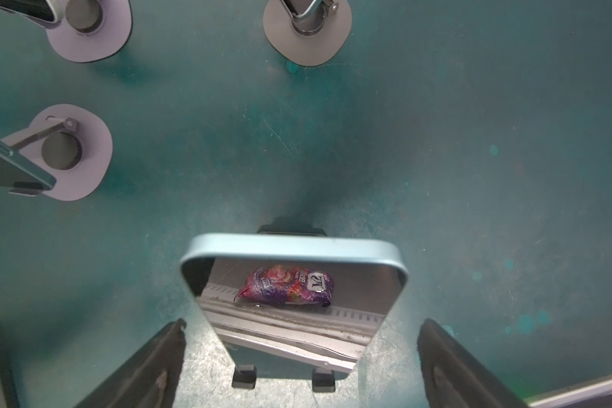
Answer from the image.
For the tool tip to get to the round-based phone stand located at <310, 47>, move it 1 cm right, 9 cm up and 22 cm forward.
